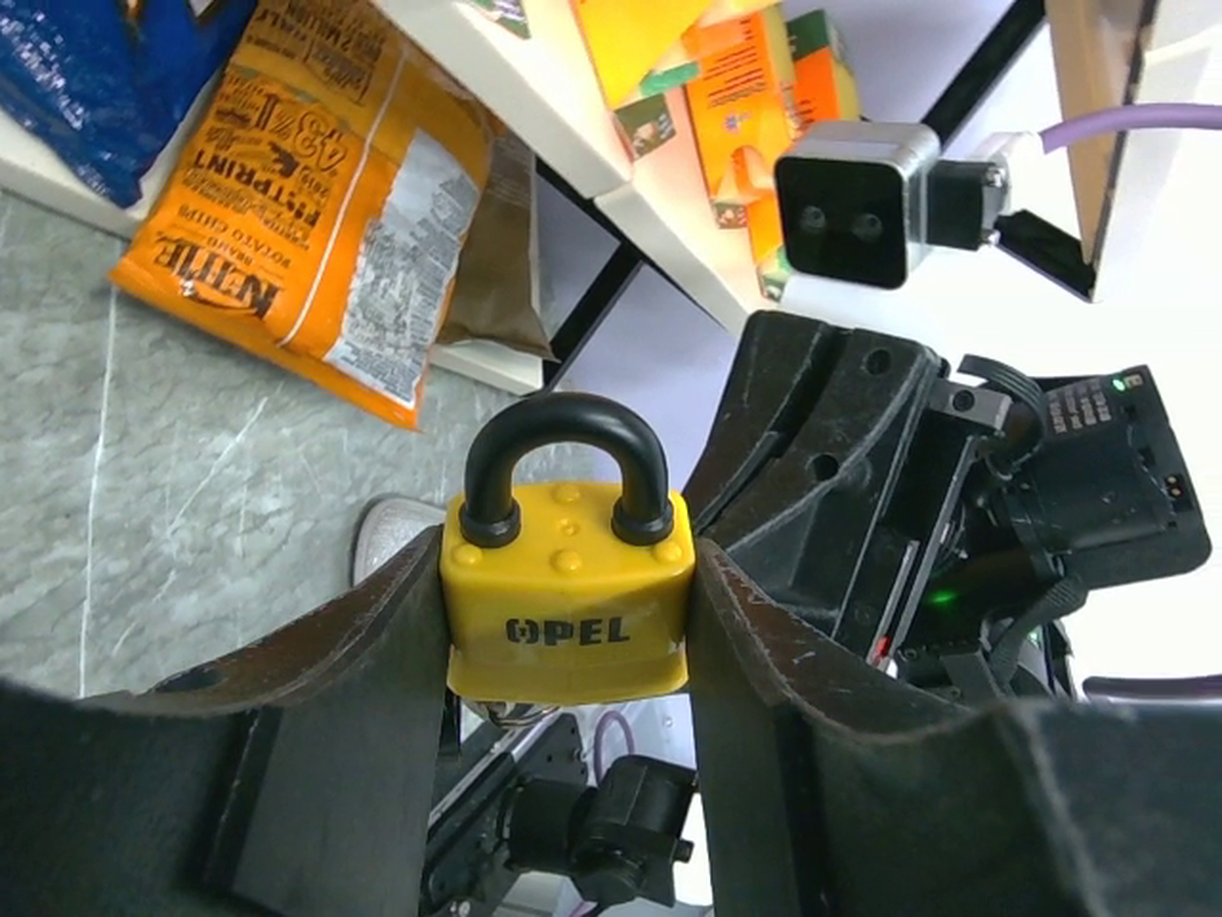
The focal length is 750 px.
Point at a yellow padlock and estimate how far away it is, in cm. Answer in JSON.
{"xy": [566, 577], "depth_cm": 12.4}
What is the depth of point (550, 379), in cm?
62.5
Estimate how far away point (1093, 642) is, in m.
0.598
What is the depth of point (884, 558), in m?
0.203
